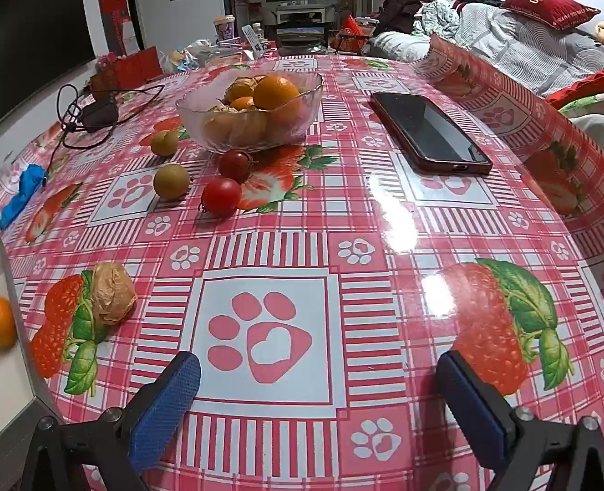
Input: Does the point at (x=332, y=217) lie beyond 40cm of the camera?
Output: no
Input: Judging by depth only, is the point at (x=504, y=284) nearer to the viewer than the point at (x=340, y=474)?
Output: no
Input: Who is nearer to the camera, the point at (x=170, y=191) or the point at (x=208, y=297)?
Output: the point at (x=208, y=297)
Input: what depth is the point at (x=347, y=84) at
Answer in cm. Roughly is fine.
Output: 34cm
